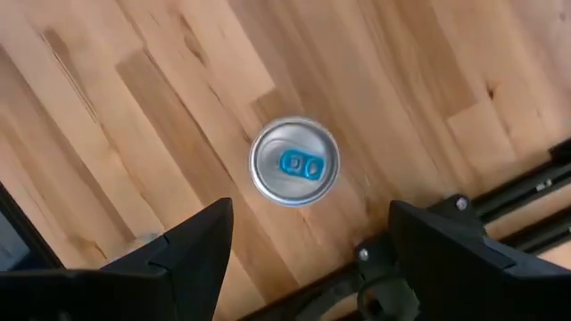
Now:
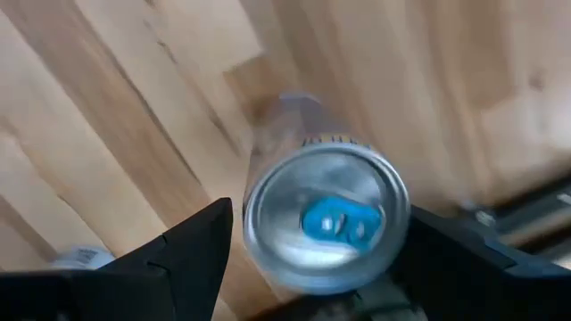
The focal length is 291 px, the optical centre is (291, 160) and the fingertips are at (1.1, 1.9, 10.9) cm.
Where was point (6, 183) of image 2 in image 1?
[109, 184]
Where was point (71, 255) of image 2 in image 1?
[145, 237]
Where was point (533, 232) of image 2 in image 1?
[516, 220]
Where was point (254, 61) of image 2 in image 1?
[270, 94]
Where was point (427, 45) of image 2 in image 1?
[395, 72]
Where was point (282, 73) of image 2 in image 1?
[290, 101]
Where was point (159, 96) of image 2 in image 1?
[208, 123]
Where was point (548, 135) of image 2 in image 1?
[513, 135]
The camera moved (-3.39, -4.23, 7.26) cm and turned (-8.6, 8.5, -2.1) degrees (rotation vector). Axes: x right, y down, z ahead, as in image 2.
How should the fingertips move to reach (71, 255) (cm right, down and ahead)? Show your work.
In image 1: (145, 237)
Lens distortion: small
Without the rotation = (145, 237) rotated by (8.6, -8.5, 2.1) degrees = (89, 190)
Parallax in y = 190 − 255 = -65 px
Pixels from centre = 190 − 160 = 30 px
Depth = (focal length × move down − pixels from centre × move ahead) ÷ parallax = (291 × (-4.23) − 30 × 7.26) ÷ (-65) = (-1230.93 − 217.8) ÷ (-65) = -1448.73 ÷ (-65) = 22.3 cm
Right of the camera ≈ -17.1 cm
Down from the camera ≈ 7.4 cm
From the fingertips = (right, down, depth) − fingertips = (-17.1, 7.4, 22.3) − (1.1, 1.9, 10.9) = (-18.2, 5.5, 11.4) cm
Is that point where the fingertips would close? no
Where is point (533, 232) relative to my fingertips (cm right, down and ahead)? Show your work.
In image 1: (516, 220)
Lens distortion: small
Without the rotation = (516, 220) rotated by (8.6, -8.5, 2.1) degrees = (449, 179)
Parallax in x = 449 − 533 = -84 px
Pixels from centre = 449 − 291 = 158 px
Depth = (focal length × move right − pixels from centre × move ahead) ÷ parallax = (291 × (-3.39) − 158 × 7.26) ÷ (-84) = (-986.49 − 1147.08) ÷ (-84) = -2133.57 ÷ (-84) = 25.4 cm
Right of the camera ≈ 21.4 cm
Down from the camera ≈ 6.4 cm
From the fingertips = (right, down, depth) − fingertips = (21.4, 6.4, 25.4) − (1.1, 1.9, 10.9) = (20.3, 4.5, 14.5) cm
Is that point where the fingertips would close? no
